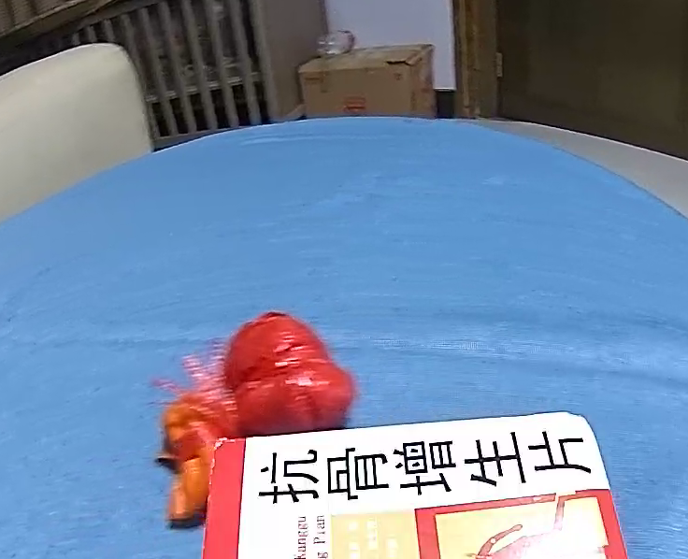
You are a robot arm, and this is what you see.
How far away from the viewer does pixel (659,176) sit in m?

1.90 m

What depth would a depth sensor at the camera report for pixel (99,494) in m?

0.27 m

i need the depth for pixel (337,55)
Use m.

2.31 m

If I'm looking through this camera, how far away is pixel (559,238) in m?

0.40 m

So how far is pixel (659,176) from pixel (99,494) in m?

2.14 m

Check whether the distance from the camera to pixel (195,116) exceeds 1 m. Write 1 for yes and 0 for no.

1

